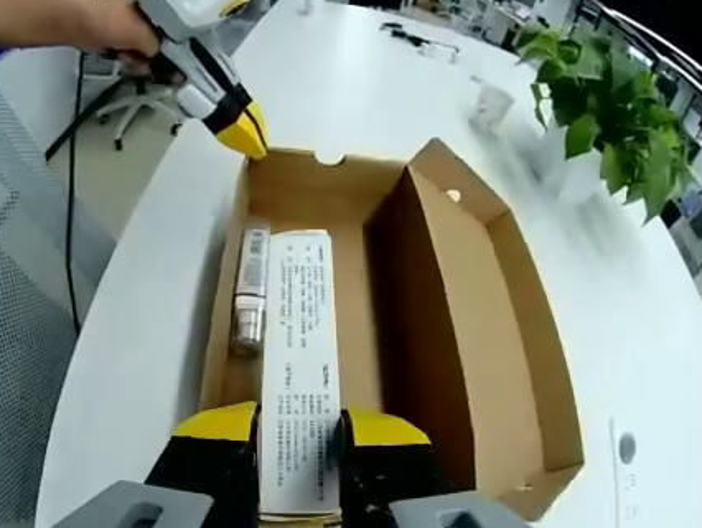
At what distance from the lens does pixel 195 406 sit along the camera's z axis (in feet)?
0.762

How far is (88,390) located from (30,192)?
6.96 inches

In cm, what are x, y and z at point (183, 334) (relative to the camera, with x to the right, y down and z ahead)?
(-13.8, 6.1, 26.4)

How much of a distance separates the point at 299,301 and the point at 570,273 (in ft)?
1.504

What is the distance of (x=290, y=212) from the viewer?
35.0 cm

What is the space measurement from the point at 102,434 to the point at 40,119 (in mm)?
1834

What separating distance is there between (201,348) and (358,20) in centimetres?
121.2

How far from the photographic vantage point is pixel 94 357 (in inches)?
8.91

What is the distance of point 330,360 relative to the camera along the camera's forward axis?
119 mm

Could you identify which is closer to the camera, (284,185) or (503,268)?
(284,185)

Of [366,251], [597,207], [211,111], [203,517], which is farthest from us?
[597,207]

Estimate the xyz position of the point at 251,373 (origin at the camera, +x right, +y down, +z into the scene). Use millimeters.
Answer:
(-75, 87, 255)

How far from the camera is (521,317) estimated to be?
13.10 inches

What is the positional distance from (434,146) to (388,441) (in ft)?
0.947

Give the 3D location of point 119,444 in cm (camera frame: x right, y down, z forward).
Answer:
(-16.7, 14.1, 19.4)

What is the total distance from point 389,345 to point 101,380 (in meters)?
0.246

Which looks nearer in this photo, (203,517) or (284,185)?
(203,517)

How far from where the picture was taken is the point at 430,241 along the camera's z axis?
270 millimetres

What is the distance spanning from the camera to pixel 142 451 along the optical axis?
19.8 cm

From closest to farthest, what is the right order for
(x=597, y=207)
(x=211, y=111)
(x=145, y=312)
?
(x=211, y=111) < (x=145, y=312) < (x=597, y=207)

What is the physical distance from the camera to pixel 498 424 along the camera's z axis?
211 mm

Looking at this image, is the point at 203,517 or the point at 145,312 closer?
the point at 203,517

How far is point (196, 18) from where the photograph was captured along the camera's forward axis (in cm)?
17.4
